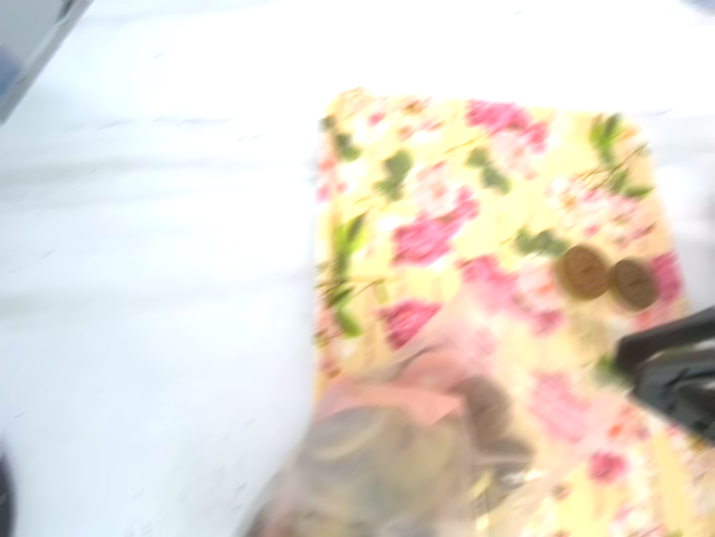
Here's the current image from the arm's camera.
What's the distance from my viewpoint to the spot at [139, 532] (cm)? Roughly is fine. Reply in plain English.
19 centimeters, roughly.
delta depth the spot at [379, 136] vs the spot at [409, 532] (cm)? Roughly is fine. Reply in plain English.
I'd say 19 centimeters.
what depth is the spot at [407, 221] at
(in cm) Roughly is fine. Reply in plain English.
Around 25 centimeters.
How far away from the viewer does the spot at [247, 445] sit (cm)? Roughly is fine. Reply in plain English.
It's about 21 centimeters away.
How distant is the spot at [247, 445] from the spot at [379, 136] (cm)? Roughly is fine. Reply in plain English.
Around 18 centimeters.
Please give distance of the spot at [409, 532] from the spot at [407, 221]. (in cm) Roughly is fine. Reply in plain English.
The distance is about 18 centimeters.
